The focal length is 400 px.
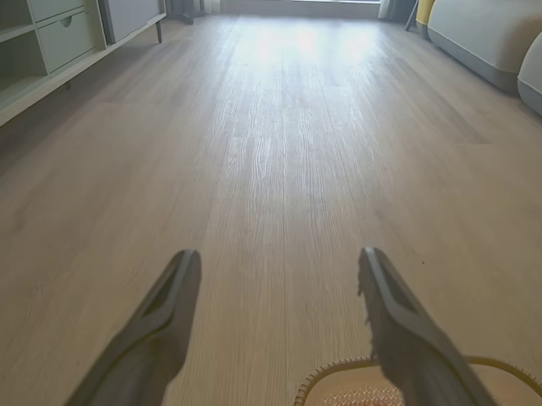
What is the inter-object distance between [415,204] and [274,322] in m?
0.528

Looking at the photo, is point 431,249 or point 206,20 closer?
point 431,249

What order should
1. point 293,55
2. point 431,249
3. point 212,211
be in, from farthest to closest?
point 293,55 > point 212,211 > point 431,249

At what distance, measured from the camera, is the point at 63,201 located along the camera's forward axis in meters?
1.047

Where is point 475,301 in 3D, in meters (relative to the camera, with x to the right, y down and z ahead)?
(0.393, 0.190, 0.743)

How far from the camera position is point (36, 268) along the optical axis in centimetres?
83.7

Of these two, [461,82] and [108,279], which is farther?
[461,82]

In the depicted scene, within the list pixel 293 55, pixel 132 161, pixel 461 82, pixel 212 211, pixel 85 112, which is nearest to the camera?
pixel 212 211

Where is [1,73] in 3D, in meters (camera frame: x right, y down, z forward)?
(-0.858, -0.412, 1.296)

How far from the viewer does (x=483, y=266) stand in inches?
32.50

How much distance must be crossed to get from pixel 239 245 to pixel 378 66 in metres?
1.641

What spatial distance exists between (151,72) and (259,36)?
1.028 m

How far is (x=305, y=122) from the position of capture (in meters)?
1.481

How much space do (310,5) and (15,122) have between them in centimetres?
271.7

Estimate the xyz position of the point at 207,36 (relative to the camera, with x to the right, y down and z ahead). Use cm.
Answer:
(-43.0, -113.0, 274.0)

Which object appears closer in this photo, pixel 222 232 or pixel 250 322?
pixel 250 322

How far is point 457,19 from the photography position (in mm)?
2160

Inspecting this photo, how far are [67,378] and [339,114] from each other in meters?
1.259

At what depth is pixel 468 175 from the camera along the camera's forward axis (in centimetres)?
114.7

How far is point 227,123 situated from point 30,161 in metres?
0.639

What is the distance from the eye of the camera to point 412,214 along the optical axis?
992mm

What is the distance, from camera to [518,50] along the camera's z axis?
162.9cm

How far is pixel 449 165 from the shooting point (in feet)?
3.937
